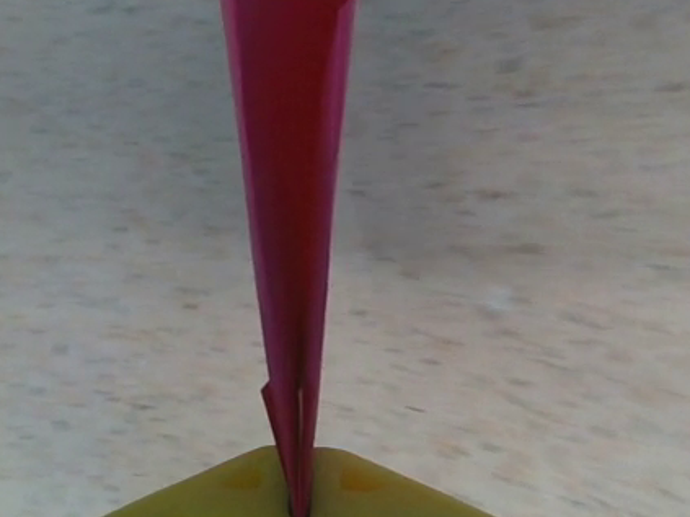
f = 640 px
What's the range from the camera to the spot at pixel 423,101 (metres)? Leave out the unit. 0.196
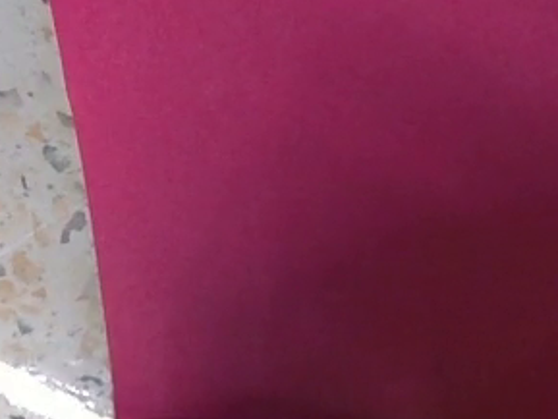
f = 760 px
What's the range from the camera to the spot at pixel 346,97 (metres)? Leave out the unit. 0.092
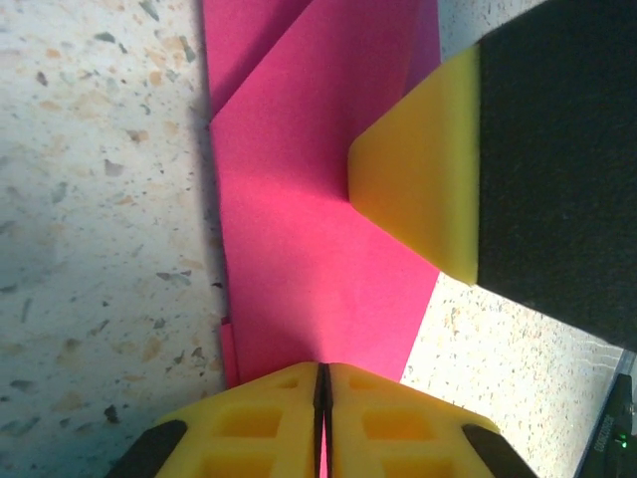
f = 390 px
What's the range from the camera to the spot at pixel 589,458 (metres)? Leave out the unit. 0.312
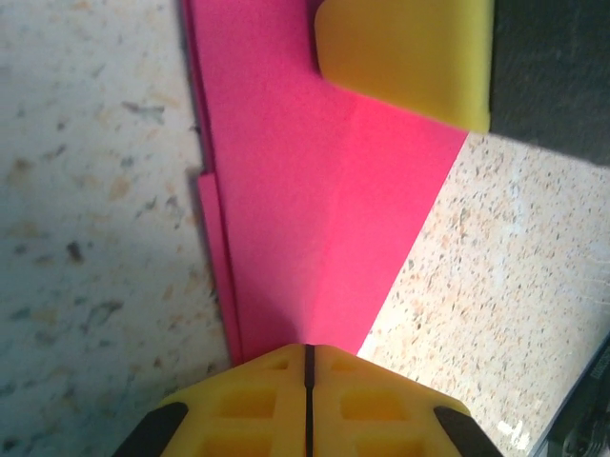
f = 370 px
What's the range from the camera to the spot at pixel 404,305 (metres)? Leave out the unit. 0.123
